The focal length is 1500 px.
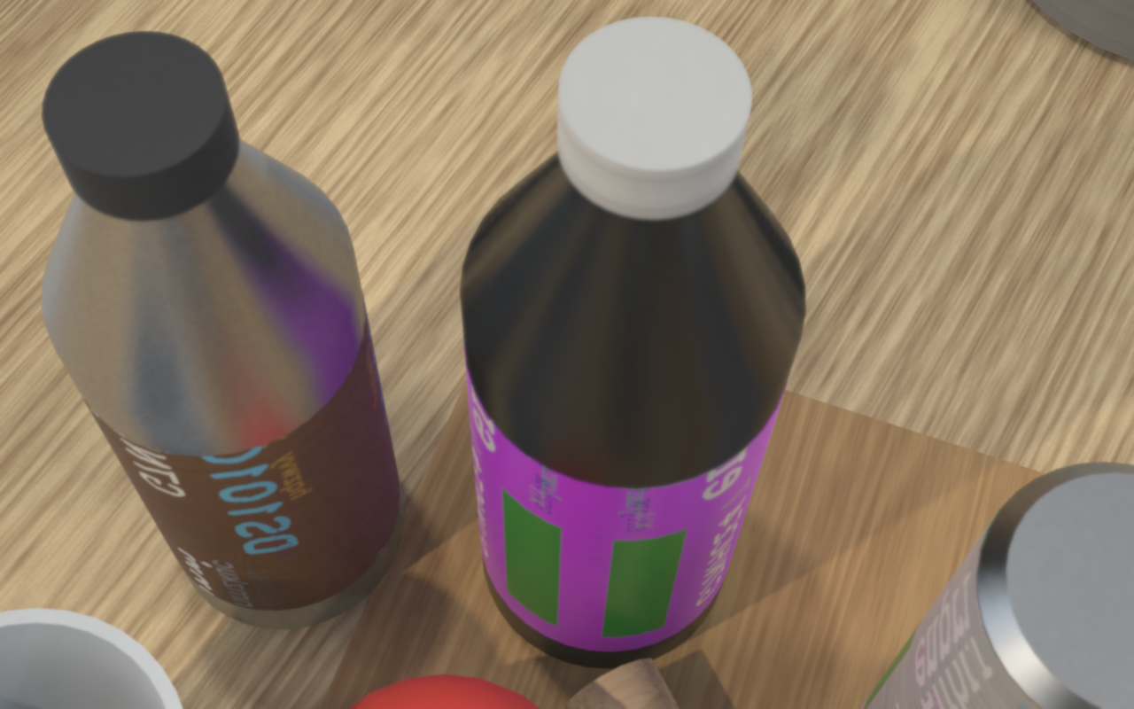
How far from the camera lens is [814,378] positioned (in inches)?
16.94

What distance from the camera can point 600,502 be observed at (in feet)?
0.962

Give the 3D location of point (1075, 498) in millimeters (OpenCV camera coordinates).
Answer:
(91, 26, 268)

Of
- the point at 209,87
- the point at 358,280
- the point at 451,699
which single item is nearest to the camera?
the point at 209,87

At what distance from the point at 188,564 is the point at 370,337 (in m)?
0.085

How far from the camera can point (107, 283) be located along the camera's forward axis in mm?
267

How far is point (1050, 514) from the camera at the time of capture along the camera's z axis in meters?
0.266

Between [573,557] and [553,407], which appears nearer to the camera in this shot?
[553,407]

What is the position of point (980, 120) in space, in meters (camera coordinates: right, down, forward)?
(0.131, -0.074, 0.475)

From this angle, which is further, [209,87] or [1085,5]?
[1085,5]

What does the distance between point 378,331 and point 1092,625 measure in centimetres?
23.5

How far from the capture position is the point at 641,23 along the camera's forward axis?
23.9cm

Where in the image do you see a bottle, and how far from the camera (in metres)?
(219, 336), 0.273 metres

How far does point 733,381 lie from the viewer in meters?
0.267

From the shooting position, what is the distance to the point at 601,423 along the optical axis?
267mm

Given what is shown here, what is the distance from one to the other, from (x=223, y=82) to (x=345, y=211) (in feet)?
0.673

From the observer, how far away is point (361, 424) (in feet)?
1.074

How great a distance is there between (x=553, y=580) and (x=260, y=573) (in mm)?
71
